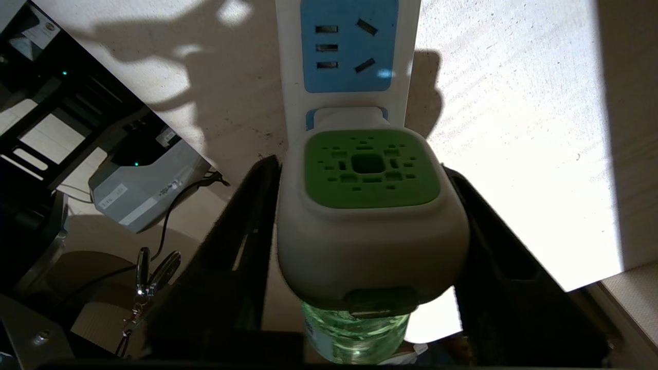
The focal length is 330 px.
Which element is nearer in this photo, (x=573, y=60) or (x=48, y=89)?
(x=573, y=60)

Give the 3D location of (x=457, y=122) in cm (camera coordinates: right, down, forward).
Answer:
(6.6, -3.4, 17.3)

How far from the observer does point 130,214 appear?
88.4 cm

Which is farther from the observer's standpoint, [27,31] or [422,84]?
[27,31]

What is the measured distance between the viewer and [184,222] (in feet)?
4.25

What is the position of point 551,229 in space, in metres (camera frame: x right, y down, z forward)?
(0.154, 0.030, 0.229)

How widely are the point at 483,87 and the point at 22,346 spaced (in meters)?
0.38

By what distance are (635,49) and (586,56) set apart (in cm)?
2.1

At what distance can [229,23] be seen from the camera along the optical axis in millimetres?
130

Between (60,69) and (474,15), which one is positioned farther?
(60,69)

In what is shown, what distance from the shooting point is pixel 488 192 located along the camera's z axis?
208 mm

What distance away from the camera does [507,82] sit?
0.510 feet

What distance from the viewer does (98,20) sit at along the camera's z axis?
13.3 centimetres

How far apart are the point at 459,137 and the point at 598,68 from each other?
0.07 meters

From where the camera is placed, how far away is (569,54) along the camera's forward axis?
0.15 metres

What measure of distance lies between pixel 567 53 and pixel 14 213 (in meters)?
0.48

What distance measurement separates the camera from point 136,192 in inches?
33.11
